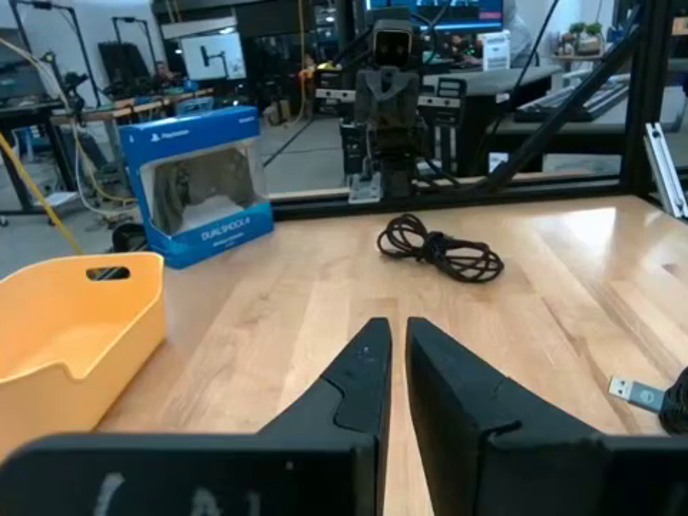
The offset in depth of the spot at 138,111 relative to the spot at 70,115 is 28.3 inches.
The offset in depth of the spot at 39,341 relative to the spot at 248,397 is 3.2 inches.
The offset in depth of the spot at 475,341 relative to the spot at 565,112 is -10.8 inches.
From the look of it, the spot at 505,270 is 20.3 inches from the camera.
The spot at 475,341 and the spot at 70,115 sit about 170.0 inches from each other.
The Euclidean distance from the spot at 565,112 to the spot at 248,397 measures 23.5 inches.
